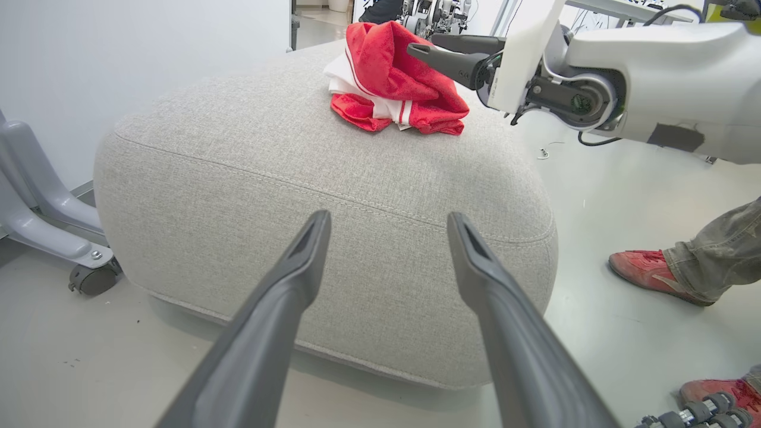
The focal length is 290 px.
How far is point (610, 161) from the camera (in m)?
1.456
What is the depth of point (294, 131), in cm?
31.6
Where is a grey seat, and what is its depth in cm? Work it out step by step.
Location: (267, 166)
Endpoints: (114, 128), (555, 276)
Apparent size = sqrt((555 - 114)^2 + (276 - 128)^2) = 465 px
Physical size: about 49.5 cm
Distance = focal length * physical size / apparent size = 290 * 49.5 / 465 = 30.9 cm
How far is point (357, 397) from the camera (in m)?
0.434
